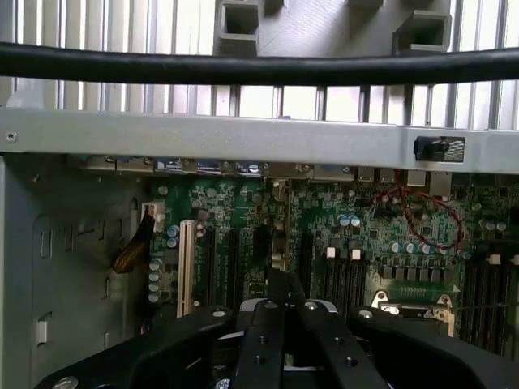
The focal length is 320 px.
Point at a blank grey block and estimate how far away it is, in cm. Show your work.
Pixel: (424, 32)
Endpoints: (395, 32), (449, 32)
Span in the image = 449 - 395 = 54 px
Actual span: about 4.4 cm
Depth = focal length * actual span / span in the image = 320 * 4.4 / 54 = 26.1 cm
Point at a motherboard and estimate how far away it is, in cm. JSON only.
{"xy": [408, 250], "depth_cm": 26.6}
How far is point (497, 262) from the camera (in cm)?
25.7
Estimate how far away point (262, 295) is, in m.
0.277
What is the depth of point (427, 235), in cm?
27.2
